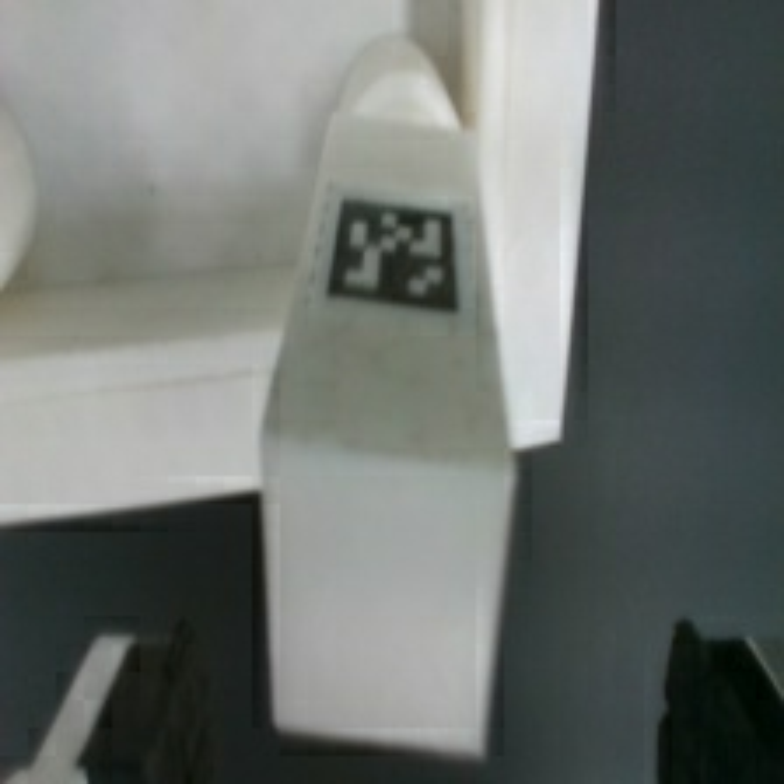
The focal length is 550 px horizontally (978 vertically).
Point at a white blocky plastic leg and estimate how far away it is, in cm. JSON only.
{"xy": [386, 460], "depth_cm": 6.7}
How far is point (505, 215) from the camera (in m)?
0.14
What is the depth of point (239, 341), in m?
0.14
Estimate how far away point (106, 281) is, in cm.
16.0
